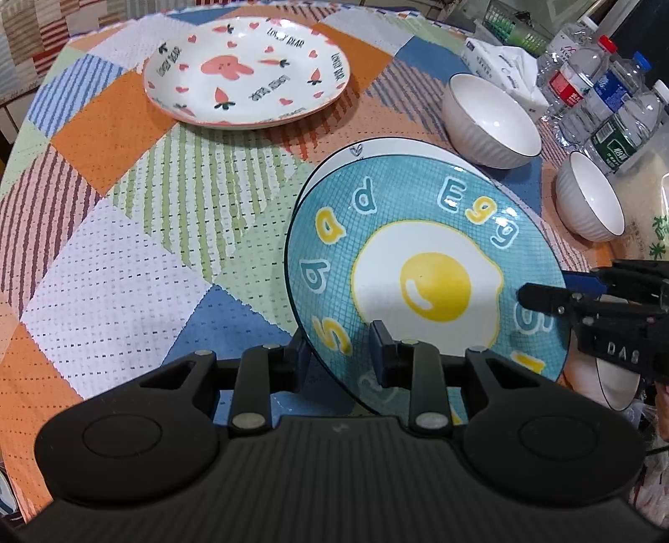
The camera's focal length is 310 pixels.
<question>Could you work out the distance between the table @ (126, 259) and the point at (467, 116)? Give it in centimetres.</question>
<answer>29.3</answer>
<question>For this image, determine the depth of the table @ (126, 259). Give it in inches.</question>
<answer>7.0</answer>
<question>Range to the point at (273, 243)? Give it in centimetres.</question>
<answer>21.2</answer>
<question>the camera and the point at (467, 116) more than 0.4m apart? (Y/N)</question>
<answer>N.</answer>
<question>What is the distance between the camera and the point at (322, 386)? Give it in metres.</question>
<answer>0.183</answer>
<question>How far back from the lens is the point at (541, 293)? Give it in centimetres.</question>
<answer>17.4</answer>
